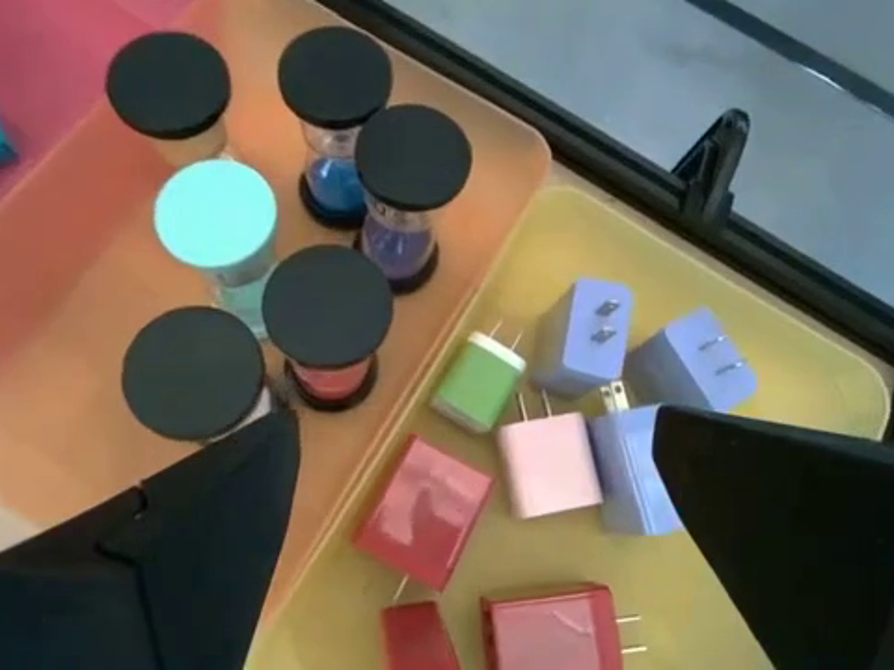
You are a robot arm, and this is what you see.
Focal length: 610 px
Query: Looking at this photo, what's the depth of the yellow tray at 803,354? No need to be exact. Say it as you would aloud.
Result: Twenty-nine centimetres.
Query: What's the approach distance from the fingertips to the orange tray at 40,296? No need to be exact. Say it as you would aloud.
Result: Eighteen centimetres.
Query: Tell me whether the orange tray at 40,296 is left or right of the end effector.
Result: Left.
